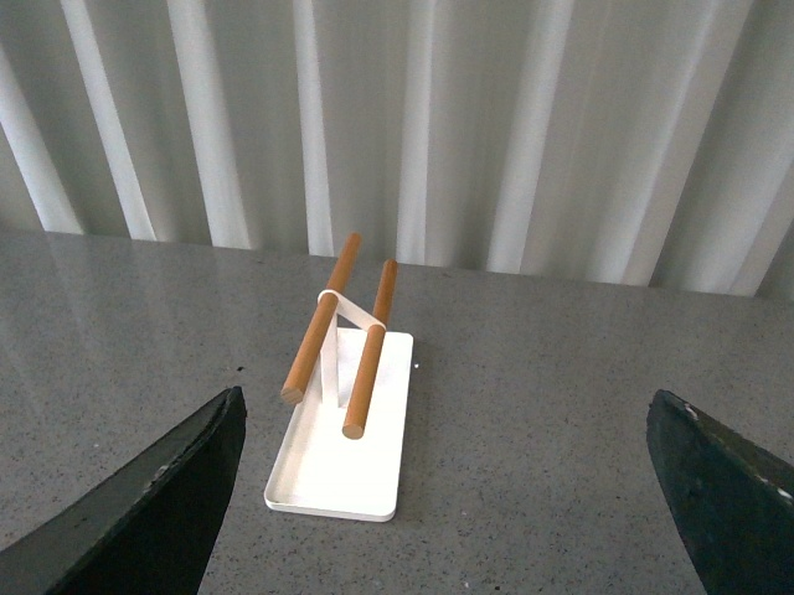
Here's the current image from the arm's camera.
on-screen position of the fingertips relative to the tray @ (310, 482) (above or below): Above
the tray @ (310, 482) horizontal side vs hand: Left
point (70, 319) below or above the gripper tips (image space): Above
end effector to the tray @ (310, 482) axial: 203 mm
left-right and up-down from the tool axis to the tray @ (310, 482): Left by 80 mm, then down by 262 mm
